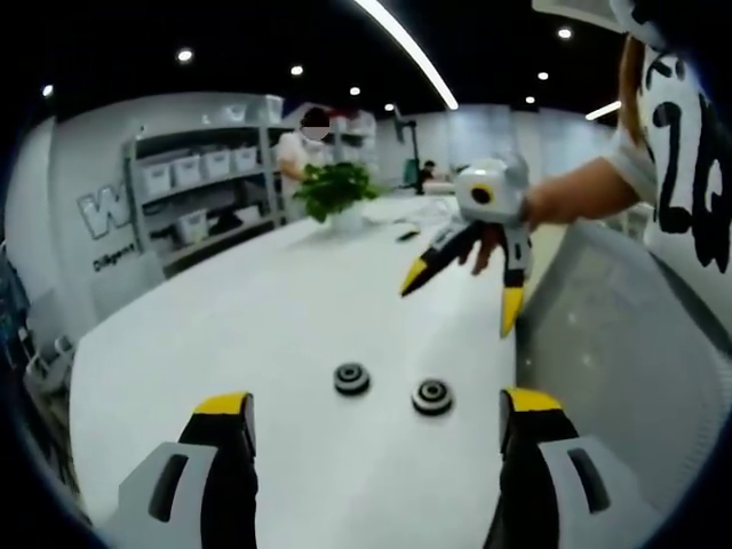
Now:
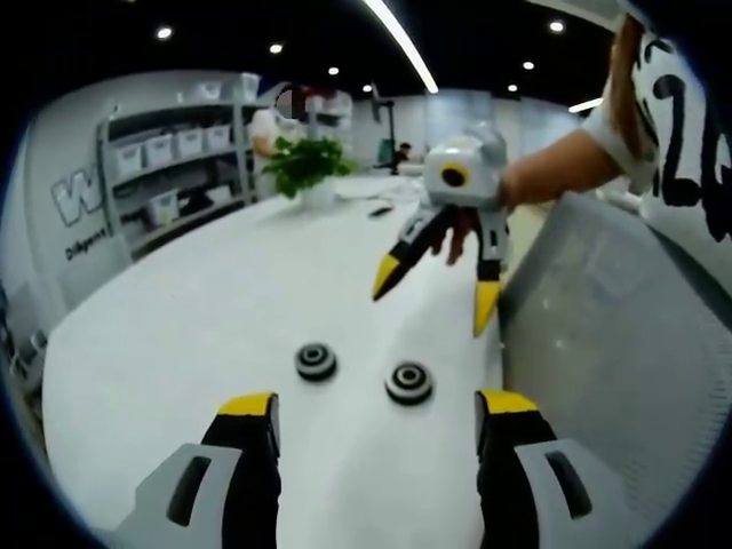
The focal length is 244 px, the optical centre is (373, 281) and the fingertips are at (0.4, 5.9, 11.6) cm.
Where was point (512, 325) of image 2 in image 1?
[530, 342]
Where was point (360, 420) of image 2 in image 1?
[388, 430]
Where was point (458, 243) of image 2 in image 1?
[484, 256]
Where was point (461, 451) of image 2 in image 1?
[481, 455]
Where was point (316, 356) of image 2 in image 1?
[352, 374]
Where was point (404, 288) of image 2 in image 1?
[432, 305]
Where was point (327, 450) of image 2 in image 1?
[358, 454]
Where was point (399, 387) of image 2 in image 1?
[424, 400]
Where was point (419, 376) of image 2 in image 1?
[440, 391]
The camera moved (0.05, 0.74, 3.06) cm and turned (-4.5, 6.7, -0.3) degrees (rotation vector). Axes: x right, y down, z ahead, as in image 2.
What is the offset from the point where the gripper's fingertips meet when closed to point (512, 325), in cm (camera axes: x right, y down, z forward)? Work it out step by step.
Same point in image 1: (530, 342)
Lens distortion: too large to triangulate
Estimated depth ≈ 29.3 cm
Right of the camera ≈ 19.2 cm
Down from the camera ≈ 6.0 cm
Offset = (right, down, depth) − fingertips = (19.2, 6.0, 29.3) − (0.4, 5.9, 11.6) = (18.8, 0.1, 17.7) cm
Between the fingers? no
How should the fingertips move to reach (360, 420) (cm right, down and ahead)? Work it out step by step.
Same point in image 1: (388, 430)
Lens distortion: too large to triangulate
Estimated depth ≈ 18.7 cm
Right of the camera ≈ -1.1 cm
Down from the camera ≈ 12.0 cm
Offset = (right, down, depth) − fingertips = (-1.1, 12.0, 18.7) − (0.4, 5.9, 11.6) = (-1.5, 6.1, 7.1) cm
Between the fingers? no
